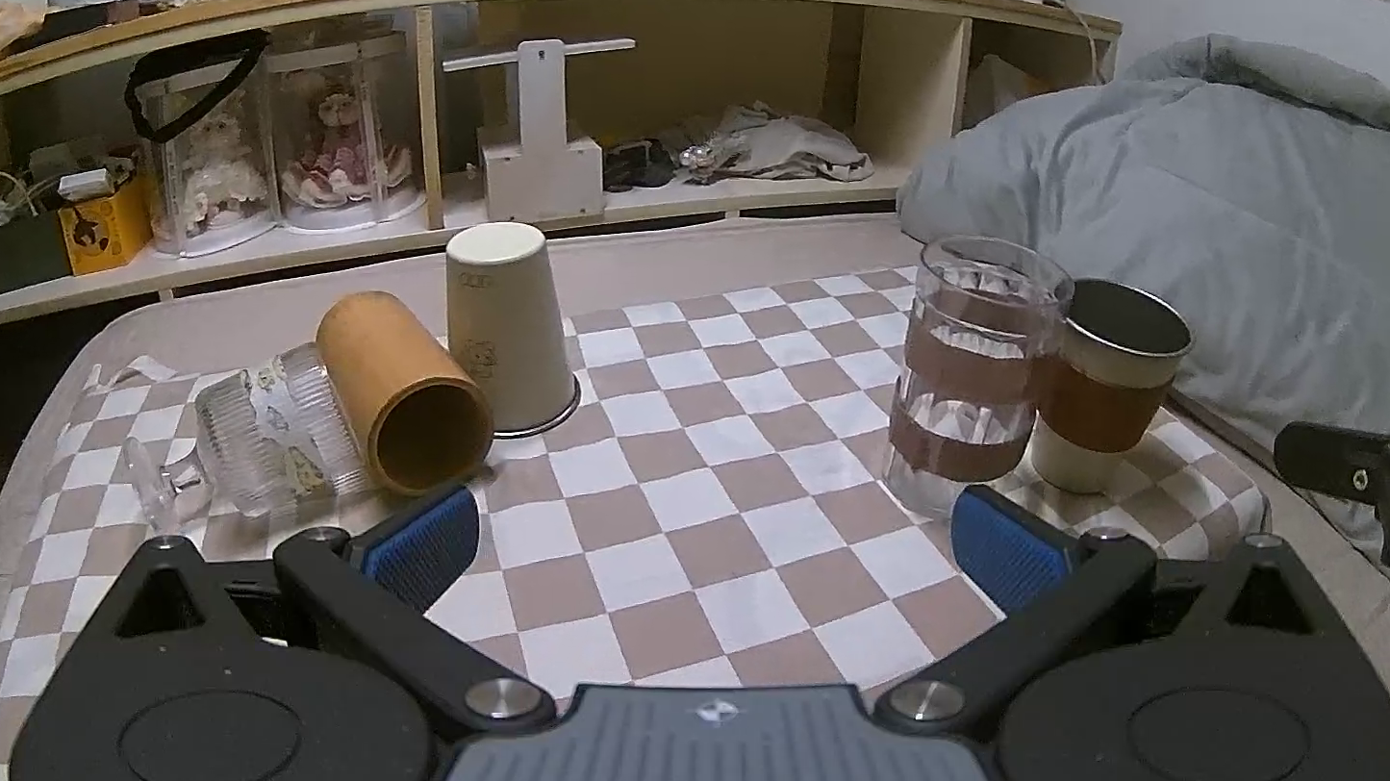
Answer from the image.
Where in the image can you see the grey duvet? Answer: 1247,217
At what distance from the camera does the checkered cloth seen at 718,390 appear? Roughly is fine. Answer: 0.45 m
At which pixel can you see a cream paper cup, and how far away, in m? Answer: 511,338, 0.38 m
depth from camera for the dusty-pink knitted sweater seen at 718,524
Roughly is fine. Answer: no dusty-pink knitted sweater in view
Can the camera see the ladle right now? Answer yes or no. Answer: no
